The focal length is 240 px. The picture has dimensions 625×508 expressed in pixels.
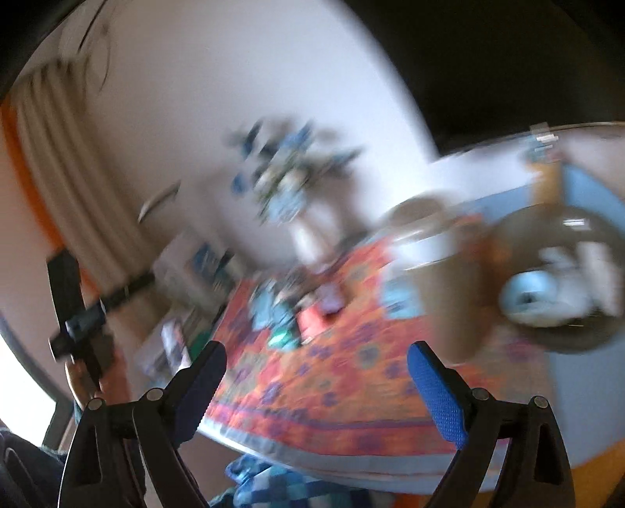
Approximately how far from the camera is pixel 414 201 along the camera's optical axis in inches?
8.34

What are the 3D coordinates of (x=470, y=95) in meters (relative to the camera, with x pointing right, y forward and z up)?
(0.292, 0.287, 0.339)

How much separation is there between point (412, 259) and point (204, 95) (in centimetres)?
73.4

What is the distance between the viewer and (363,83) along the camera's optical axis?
420 millimetres

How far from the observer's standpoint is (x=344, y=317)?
45.9cm

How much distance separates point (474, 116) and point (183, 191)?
2.846 feet

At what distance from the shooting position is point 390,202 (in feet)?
1.99

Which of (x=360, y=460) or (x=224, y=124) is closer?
(x=360, y=460)

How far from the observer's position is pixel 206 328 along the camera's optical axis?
2.571 feet

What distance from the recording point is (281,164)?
0.56 m

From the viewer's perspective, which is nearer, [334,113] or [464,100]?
[464,100]

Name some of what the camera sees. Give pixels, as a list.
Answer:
- basket (563, 289)
- blue checked cloth (266, 485)

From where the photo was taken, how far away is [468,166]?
0.47 m

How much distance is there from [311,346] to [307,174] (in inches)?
15.46

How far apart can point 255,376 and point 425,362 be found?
0.44 meters

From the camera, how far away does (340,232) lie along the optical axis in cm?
71.0

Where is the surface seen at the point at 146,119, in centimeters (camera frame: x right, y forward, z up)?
(-62.5, 58.4, 57.2)

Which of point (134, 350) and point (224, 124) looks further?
point (134, 350)
